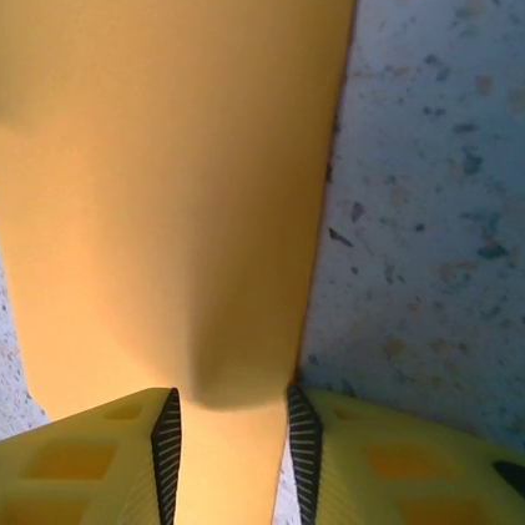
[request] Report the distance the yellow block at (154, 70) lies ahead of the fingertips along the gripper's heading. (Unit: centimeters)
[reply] 1.8 centimeters
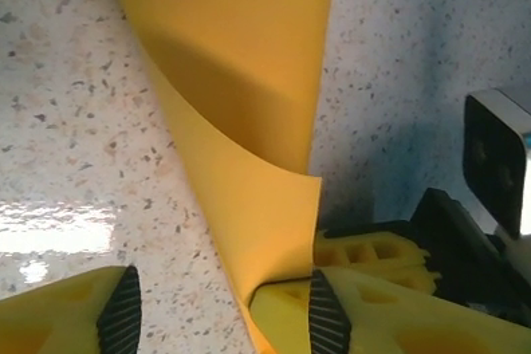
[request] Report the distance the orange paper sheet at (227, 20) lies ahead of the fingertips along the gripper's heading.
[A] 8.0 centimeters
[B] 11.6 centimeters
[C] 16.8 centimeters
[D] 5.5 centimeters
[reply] A
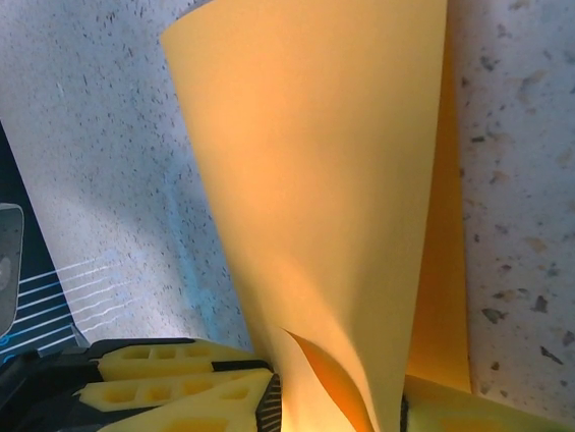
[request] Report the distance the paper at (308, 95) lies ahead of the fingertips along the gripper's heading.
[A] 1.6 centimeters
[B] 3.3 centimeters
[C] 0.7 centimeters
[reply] B
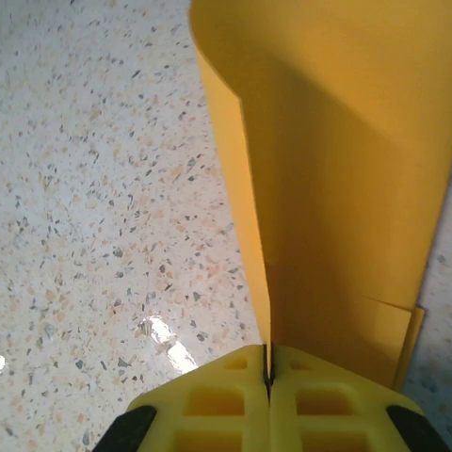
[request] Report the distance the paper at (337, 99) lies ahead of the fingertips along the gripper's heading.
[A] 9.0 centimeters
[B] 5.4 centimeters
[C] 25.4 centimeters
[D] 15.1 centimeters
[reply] B
